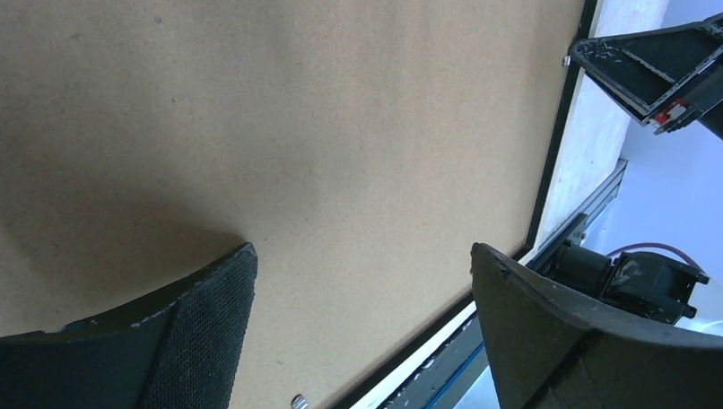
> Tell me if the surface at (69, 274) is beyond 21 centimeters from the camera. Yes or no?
no
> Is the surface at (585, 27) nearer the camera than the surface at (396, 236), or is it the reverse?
the surface at (396, 236)
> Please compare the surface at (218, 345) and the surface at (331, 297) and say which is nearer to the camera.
the surface at (218, 345)
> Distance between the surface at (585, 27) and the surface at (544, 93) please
approx. 7 centimeters
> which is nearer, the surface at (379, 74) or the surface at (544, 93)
the surface at (379, 74)
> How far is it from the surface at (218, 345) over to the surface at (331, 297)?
approx. 10 centimeters
